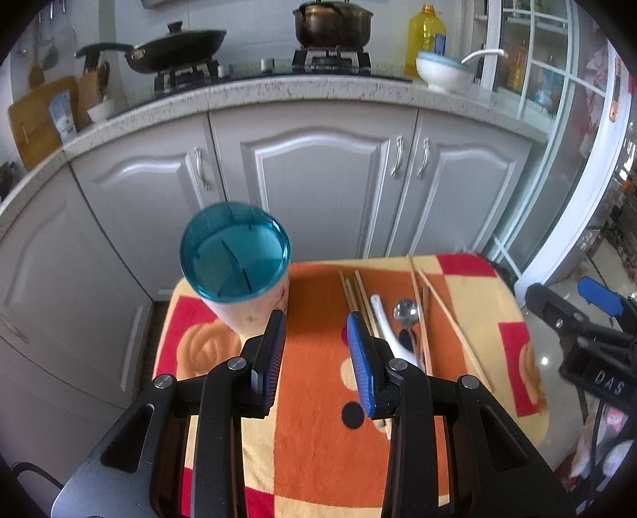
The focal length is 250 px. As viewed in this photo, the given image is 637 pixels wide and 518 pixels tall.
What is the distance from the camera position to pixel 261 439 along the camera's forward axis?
22.3 centimetres

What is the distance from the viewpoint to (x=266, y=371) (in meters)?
0.076

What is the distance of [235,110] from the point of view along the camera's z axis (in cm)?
40.0

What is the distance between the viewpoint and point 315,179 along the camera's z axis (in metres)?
0.547

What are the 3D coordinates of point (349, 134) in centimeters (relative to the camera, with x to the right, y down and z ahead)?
(7.4, -26.8, 46.8)

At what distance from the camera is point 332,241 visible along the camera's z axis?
0.704 m

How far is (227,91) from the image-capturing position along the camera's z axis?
1.150ft

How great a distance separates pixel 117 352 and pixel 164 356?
1.777 ft

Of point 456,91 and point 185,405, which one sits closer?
point 185,405

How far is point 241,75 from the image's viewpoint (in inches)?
16.41

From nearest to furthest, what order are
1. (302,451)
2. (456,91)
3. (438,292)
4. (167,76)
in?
(302,451) < (438,292) < (456,91) < (167,76)

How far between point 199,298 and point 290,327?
154mm

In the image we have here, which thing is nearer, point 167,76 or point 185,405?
point 185,405

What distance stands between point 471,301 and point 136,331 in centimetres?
99.5

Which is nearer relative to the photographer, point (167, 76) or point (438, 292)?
point (438, 292)

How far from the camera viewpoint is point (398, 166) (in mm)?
520

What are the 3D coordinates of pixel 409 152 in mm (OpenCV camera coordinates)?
(220, -254, 506)

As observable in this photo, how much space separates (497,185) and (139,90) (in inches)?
56.06

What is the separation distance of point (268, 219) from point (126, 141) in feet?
1.456

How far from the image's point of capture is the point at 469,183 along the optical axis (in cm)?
57.8

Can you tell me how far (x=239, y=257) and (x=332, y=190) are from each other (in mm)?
345

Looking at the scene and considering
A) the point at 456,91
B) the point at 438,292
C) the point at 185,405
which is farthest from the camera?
the point at 456,91

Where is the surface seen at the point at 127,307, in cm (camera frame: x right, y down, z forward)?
(-66.3, 16.5, 67.2)
